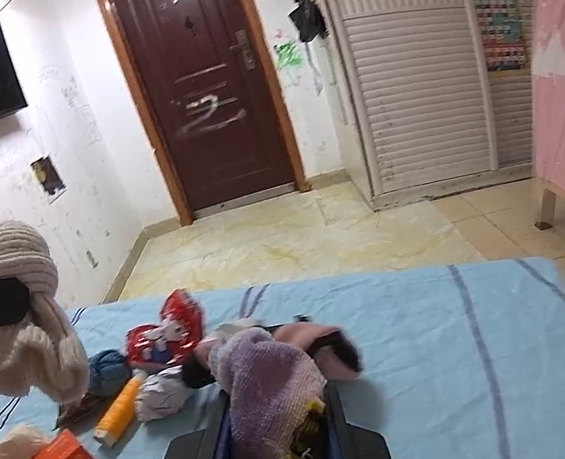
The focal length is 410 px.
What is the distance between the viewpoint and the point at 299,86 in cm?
247.7

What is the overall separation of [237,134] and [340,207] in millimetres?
839

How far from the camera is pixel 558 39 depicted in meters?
1.19

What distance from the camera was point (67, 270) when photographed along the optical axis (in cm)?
170.2

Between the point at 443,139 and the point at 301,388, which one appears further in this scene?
the point at 443,139

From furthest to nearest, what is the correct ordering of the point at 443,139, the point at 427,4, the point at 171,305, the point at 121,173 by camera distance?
the point at 121,173 > the point at 443,139 > the point at 427,4 > the point at 171,305

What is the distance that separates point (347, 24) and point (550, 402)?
195.4 centimetres

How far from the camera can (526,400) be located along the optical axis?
0.17 meters

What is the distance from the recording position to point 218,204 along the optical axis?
110.41 inches

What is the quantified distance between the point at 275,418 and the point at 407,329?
0.18 m

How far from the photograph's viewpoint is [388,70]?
6.184ft

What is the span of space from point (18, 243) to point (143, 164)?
264.0 centimetres

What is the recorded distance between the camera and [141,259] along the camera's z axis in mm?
2489

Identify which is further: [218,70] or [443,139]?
[218,70]

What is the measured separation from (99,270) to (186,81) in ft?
4.25

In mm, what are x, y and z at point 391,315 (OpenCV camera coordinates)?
(76, 58, 270)

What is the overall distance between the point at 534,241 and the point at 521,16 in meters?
1.32

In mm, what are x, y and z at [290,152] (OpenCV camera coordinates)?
(52, -506, 2640)

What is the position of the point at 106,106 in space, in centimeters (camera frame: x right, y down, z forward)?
(-112.6, -84.0, 240.9)

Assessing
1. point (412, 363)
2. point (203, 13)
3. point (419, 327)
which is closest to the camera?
point (412, 363)

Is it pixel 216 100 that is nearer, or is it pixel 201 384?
pixel 201 384

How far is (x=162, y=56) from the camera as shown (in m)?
2.37

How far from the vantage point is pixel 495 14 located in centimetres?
179.4
